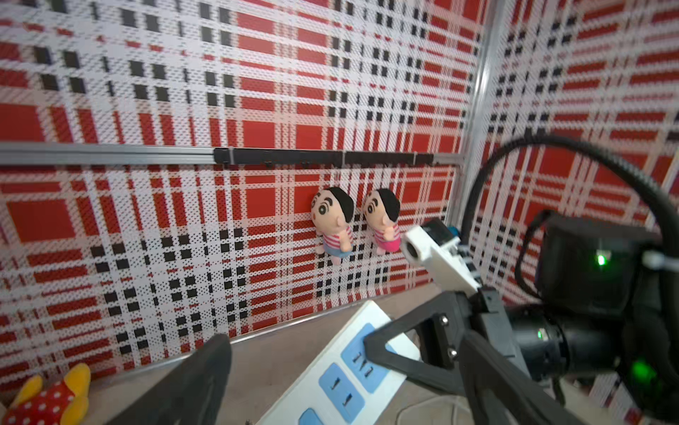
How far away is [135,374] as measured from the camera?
20.84 inches

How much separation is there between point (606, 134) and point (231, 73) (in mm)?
827

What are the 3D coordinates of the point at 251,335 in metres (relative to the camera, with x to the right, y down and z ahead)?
(-0.246, 0.317, 0.642)

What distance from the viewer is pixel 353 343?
19.1 centimetres

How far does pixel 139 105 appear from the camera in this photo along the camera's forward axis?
0.424m

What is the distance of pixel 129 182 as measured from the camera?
1.487 feet

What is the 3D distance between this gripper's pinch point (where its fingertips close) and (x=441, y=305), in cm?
12.4

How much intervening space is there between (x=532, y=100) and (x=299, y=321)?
2.905ft

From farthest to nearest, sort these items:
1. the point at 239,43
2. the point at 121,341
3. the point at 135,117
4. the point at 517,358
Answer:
the point at 121,341 → the point at 239,43 → the point at 135,117 → the point at 517,358

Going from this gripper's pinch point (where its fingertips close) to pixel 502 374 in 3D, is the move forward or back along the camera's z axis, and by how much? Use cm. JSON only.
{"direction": "back", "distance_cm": 2.7}

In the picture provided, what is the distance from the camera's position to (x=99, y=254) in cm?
47.0

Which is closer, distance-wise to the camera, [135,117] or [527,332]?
[527,332]

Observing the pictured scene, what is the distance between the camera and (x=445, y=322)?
18.8 centimetres

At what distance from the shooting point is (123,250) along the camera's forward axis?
48.7 centimetres

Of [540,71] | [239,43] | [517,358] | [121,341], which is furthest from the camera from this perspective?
[540,71]

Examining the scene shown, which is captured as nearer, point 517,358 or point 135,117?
point 517,358

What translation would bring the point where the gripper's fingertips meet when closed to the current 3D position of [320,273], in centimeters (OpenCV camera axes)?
(-7.1, 13.5, 64.5)

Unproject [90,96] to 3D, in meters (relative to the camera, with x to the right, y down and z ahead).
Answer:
(-0.420, -0.176, 0.395)

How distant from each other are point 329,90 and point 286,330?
601 mm

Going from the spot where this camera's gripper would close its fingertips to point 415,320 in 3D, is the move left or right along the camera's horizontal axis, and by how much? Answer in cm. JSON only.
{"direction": "right", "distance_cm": 5.7}

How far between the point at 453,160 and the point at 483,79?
0.241 m

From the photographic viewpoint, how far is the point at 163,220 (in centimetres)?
50.2

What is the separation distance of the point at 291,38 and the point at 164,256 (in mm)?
519

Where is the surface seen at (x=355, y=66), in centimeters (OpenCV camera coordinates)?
(3.1, -32.4, 57.5)

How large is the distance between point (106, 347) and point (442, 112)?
3.364 feet

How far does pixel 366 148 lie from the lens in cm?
65.9

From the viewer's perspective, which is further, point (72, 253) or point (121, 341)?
point (121, 341)
